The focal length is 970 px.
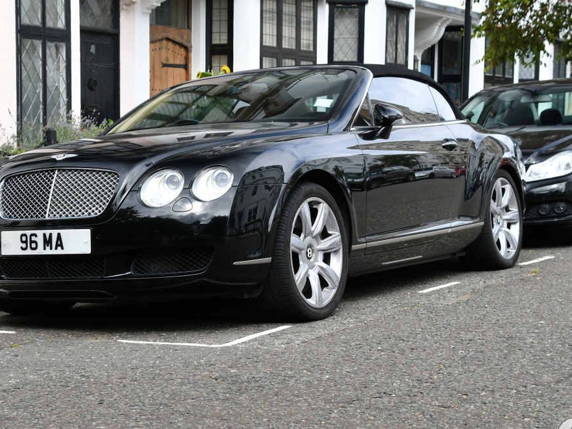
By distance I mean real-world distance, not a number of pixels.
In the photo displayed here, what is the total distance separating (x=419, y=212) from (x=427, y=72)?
819 inches

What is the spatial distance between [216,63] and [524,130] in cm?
935

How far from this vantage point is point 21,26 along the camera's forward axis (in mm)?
12992

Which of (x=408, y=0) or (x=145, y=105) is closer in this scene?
(x=145, y=105)

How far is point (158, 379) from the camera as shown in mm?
4035

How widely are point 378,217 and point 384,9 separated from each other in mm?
15573

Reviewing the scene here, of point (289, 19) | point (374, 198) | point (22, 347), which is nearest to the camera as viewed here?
point (22, 347)

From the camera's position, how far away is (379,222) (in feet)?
19.5

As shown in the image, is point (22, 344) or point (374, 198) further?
point (374, 198)

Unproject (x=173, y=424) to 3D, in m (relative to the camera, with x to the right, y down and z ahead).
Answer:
(-0.40, 0.74, 3.41)

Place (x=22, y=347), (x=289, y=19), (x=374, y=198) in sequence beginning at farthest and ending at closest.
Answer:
1. (x=289, y=19)
2. (x=374, y=198)
3. (x=22, y=347)

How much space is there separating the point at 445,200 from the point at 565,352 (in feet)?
7.16

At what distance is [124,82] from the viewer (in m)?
16.0

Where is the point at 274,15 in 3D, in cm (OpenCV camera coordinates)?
(-21, -384, 1871)

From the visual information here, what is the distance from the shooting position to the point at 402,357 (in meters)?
4.50

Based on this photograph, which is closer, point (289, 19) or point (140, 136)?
point (140, 136)

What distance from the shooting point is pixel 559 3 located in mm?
19696

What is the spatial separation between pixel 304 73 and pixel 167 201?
1.96m

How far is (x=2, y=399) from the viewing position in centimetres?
374

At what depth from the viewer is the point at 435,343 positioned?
4842mm

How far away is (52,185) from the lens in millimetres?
5009

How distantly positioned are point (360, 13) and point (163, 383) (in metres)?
17.4

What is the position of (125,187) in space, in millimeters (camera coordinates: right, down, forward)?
(-802, -136, 4843)
